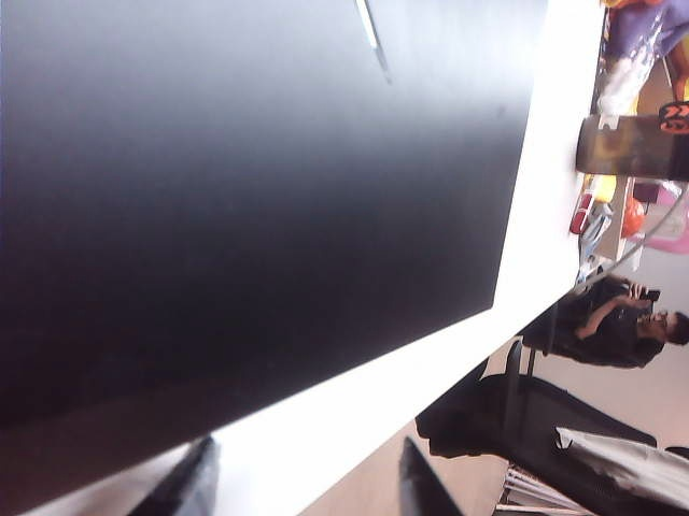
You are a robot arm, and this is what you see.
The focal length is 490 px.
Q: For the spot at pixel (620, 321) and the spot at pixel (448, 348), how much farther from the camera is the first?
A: 2467 millimetres
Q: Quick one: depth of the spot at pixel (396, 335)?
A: 153 millimetres
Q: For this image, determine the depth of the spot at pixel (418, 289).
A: 161 millimetres
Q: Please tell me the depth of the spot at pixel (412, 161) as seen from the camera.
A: 141 millimetres
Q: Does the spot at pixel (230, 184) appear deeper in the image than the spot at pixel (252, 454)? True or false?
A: false
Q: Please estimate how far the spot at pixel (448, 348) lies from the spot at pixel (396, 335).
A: 139 millimetres
